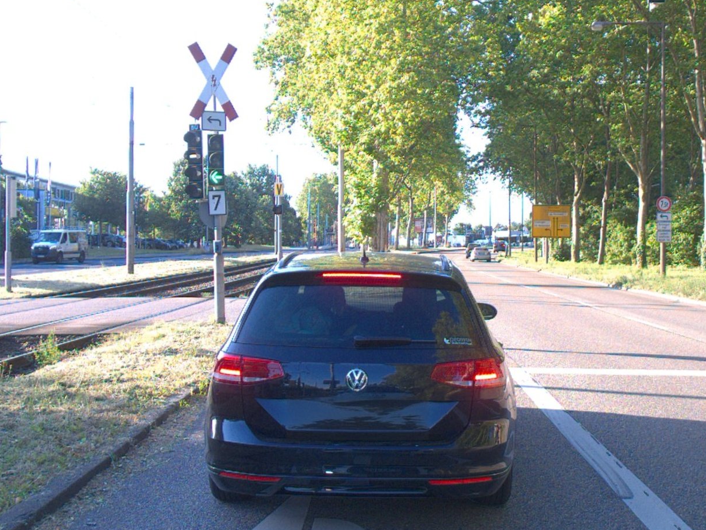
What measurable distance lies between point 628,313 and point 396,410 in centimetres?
1823

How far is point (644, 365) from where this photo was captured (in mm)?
12069

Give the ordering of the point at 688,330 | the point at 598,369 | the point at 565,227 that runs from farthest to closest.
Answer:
the point at 565,227
the point at 688,330
the point at 598,369

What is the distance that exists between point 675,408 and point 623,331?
27.7ft

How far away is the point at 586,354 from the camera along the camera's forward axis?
13.3m

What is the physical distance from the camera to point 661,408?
29.3ft

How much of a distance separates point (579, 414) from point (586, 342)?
661 centimetres

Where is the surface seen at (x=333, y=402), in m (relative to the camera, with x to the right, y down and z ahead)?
(-0.10, 0.65, 4.66)

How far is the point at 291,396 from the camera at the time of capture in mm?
4882

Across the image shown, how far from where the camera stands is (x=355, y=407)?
189 inches

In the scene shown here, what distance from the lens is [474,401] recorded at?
4730 mm

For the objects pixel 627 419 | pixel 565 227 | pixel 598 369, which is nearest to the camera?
pixel 627 419

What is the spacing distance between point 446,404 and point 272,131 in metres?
59.0

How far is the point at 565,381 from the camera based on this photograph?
34.9 ft

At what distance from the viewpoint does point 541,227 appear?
67.0 metres

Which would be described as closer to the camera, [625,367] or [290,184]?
[625,367]

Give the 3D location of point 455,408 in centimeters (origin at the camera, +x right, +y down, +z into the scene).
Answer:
(52, 70, 480)

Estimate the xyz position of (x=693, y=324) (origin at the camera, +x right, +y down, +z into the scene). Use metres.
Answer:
(7.04, 1.17, 19.04)

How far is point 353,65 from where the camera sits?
36705mm

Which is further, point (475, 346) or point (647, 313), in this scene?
point (647, 313)

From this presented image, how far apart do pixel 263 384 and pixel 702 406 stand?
220 inches

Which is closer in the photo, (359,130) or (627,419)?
(627,419)

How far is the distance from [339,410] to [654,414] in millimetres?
4991
